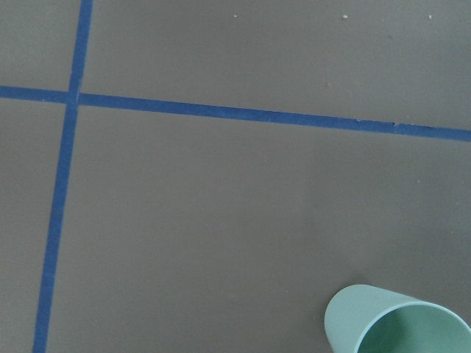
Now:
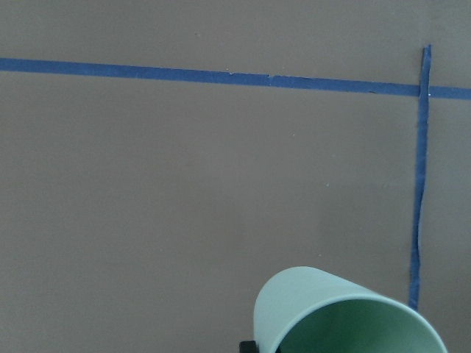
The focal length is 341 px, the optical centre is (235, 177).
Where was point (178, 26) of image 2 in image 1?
[310, 74]
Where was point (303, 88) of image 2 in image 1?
[427, 136]
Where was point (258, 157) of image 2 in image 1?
[384, 201]
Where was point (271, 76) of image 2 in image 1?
[396, 124]
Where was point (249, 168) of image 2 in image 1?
[374, 212]
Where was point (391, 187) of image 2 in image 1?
out of view
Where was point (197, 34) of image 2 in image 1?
[327, 83]
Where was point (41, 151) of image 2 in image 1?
[177, 189]
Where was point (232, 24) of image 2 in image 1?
[360, 74]
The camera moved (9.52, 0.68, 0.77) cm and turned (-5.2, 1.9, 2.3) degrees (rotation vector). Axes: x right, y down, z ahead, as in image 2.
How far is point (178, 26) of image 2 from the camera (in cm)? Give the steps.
Match in image 1: (310, 74)
Lens distortion: small
Without the rotation = (310, 74) rotated by (5.2, -1.9, -2.3) degrees = (296, 37)
Parallax in x = 296 − 178 = 118 px
Pixels from centre = 296 − 235 = 61 px
Depth = (focal length × move right − pixels from centre × move ahead) / parallax = (341 × 9.52 − 61 × 0.77) / 118 = (3246.32 − 46.97) / 118 = 3199.35 / 118 = 27.1 cm
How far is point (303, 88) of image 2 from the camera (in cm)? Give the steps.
Match in image 1: (427, 136)
Lens distortion: small
Without the rotation = (427, 136) rotated by (5.2, -1.9, -2.3) degrees = (413, 98)
Parallax in x = 413 − 303 = 110 px
Pixels from centre = 413 − 235 = 178 px
Depth = (focal length × move right − pixels from centre × move ahead) / parallax = (341 × 9.52 − 178 × 0.77) / 110 = (3246.32 − 137.06) / 110 = 3109.26 / 110 = 28.3 cm
